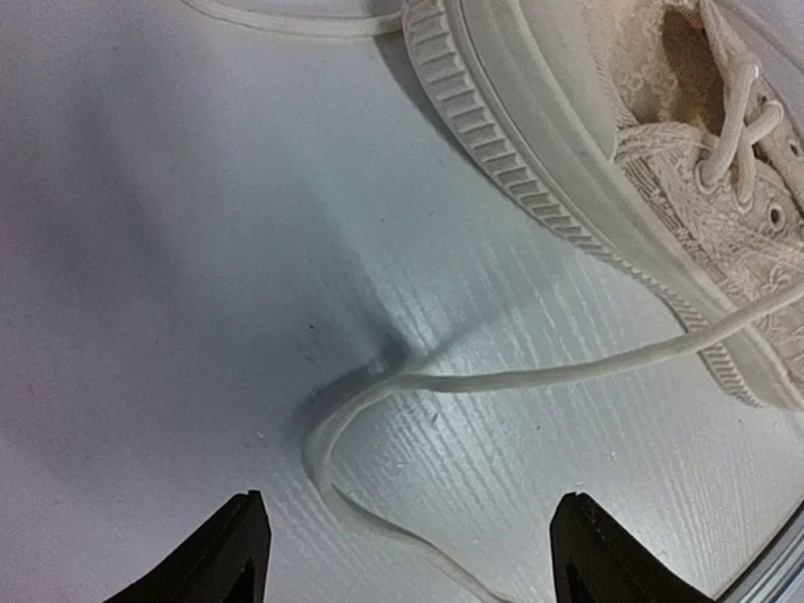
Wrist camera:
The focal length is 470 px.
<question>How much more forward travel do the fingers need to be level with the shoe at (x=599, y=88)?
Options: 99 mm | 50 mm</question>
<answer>50 mm</answer>
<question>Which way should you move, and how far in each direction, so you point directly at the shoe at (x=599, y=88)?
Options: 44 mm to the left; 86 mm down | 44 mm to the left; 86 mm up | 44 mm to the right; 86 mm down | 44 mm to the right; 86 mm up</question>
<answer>44 mm to the right; 86 mm up</answer>
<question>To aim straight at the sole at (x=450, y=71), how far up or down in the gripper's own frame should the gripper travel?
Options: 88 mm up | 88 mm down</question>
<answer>88 mm up</answer>
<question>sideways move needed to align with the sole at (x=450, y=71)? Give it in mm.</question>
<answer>9 mm to the right</answer>
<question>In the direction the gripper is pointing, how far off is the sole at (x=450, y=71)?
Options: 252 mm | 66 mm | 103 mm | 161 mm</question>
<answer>66 mm</answer>
